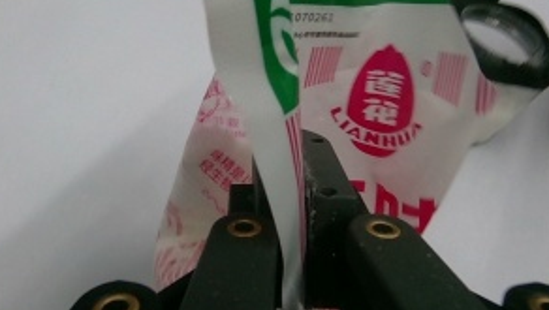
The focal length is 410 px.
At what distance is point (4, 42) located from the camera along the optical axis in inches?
11.31

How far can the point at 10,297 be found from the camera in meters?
0.20

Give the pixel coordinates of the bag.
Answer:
(378, 89)

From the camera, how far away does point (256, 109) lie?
6.8 centimetres

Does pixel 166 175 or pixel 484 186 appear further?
pixel 484 186

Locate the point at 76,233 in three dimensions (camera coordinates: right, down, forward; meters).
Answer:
(-0.112, 0.044, 0.225)

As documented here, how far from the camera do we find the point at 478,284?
0.857 ft

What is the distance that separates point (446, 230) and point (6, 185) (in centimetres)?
27.6

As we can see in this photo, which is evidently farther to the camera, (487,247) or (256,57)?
(487,247)

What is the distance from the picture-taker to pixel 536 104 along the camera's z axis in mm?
374

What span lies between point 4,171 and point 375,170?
0.21 metres

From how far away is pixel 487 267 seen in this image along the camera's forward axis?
270 millimetres

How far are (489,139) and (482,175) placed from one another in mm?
39

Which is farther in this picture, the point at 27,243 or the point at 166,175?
the point at 166,175

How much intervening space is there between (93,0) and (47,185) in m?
0.18

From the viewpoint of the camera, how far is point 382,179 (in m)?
0.17

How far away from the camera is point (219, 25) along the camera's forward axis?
6.3 cm

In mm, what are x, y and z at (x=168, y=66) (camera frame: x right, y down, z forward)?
(-82, -68, 308)
